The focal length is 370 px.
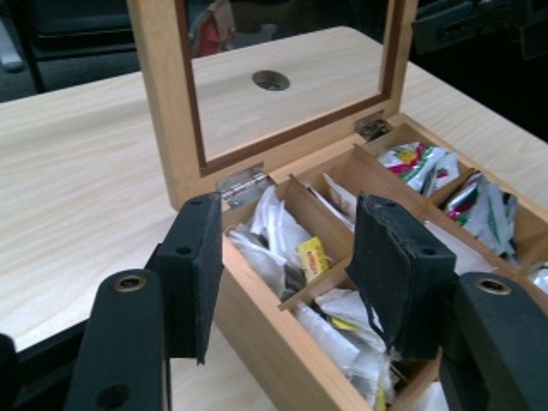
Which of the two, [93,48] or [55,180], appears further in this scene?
[93,48]

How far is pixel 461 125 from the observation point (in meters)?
0.487

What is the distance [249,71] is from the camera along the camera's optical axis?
8.99 inches

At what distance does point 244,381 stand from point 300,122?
0.590ft

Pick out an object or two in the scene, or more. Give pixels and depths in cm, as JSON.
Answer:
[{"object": "box wall", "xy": [273, 334], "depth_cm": 18.8}]

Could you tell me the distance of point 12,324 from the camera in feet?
0.749

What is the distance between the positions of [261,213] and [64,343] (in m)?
0.172

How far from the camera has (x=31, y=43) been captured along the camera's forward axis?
2.945ft

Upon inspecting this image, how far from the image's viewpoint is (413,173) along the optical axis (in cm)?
30.9

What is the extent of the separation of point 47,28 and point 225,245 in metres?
0.977

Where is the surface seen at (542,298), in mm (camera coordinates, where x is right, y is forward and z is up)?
(161, 229, -56)

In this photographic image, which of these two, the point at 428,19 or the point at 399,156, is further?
the point at 399,156

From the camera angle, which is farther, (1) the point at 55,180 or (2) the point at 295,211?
(1) the point at 55,180

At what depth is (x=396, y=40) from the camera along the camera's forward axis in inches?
11.72

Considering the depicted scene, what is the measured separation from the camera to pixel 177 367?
23.2 centimetres

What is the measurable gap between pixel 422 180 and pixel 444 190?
0.028 metres

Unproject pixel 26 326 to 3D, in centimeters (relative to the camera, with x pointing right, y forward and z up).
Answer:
(-15.8, 22.9, -7.7)

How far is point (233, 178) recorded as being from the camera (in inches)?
9.36
